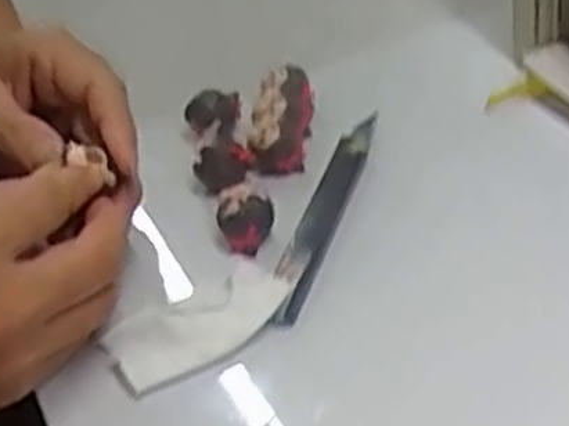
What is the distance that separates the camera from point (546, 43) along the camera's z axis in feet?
1.643

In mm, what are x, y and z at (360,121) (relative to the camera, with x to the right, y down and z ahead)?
(38, -46, 496)

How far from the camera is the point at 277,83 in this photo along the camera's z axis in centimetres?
49.9

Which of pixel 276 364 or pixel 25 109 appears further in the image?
pixel 25 109

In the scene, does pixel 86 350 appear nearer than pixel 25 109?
Yes

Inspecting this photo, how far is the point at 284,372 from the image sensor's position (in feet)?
1.260

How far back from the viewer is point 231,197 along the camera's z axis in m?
0.419

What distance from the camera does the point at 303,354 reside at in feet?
1.275

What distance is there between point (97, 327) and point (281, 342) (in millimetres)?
70

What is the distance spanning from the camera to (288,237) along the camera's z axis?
1.392 feet

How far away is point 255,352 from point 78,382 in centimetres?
6.8

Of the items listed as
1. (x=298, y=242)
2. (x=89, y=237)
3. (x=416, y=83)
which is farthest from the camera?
(x=416, y=83)

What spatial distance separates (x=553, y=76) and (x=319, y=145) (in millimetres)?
121

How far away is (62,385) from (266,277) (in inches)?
3.43

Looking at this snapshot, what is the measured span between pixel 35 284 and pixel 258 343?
0.302 feet

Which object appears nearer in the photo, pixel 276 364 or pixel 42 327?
pixel 42 327

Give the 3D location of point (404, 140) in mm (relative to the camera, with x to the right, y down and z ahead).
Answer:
(58, -35, 476)

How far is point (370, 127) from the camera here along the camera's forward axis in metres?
0.485

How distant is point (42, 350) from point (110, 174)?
0.257 ft

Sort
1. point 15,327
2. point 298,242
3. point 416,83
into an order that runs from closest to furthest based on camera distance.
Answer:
point 15,327, point 298,242, point 416,83

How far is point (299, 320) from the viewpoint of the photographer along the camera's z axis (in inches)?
15.44

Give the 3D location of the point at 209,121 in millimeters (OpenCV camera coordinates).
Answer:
(-36, -45, 489)

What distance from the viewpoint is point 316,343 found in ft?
1.285
